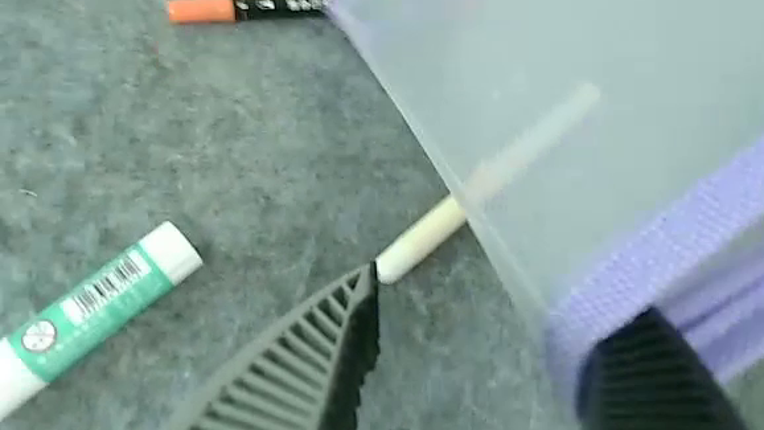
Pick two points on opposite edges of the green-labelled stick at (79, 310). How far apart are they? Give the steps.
True span ~ 1.9 cm
Endpoints: (66, 293), (102, 340)
Apparent span = sqrt((102 - 66)**2 + (340 - 293)**2) = 59 px
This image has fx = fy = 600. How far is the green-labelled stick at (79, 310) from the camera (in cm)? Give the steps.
Distance = focal length * true span / apparent span = 600 * 1.9 / 59 = 19.3 cm
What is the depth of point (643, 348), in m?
0.103
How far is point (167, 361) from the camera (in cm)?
20.9
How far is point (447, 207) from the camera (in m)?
0.247
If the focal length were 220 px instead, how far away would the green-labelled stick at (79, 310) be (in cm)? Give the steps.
Distance = focal length * true span / apparent span = 220 * 1.9 / 59 = 7.1 cm
